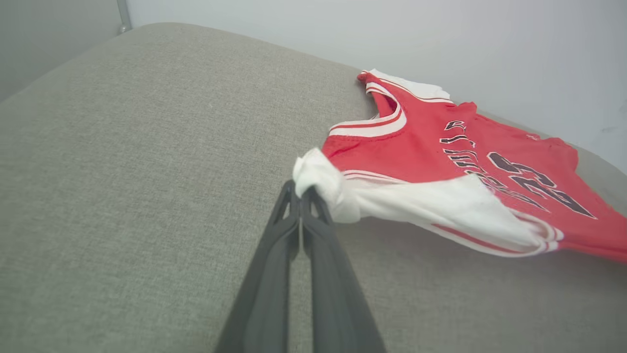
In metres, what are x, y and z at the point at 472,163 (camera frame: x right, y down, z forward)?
(0.200, -0.006, 0.299)

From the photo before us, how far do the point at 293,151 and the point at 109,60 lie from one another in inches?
10.49

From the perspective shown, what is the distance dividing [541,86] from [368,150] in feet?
2.209

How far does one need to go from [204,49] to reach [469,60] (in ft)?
1.970

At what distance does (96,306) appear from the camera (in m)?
0.135

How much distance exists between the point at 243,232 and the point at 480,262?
211mm

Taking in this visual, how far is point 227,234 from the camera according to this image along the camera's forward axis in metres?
0.176

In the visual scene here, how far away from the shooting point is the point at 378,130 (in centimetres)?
27.5

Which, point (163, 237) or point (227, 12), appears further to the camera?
point (227, 12)

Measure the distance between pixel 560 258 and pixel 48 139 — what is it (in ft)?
1.648

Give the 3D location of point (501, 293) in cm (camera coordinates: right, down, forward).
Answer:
(16.6, 11.0, 20.4)

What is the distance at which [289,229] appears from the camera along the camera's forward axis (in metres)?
0.076

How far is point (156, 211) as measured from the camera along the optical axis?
6.87 inches

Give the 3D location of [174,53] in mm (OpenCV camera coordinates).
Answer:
(-191, -159, 326)

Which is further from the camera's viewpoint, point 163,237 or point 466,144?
point 466,144

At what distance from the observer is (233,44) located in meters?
0.395

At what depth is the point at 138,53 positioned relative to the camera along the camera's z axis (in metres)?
0.312

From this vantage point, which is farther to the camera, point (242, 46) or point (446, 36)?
point (446, 36)

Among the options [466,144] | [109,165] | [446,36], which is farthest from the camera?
[446,36]

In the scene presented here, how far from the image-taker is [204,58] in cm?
33.2

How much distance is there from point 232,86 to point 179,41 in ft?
0.491

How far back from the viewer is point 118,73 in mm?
270

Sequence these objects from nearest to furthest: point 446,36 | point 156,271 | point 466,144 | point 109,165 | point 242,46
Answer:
point 156,271, point 109,165, point 466,144, point 242,46, point 446,36
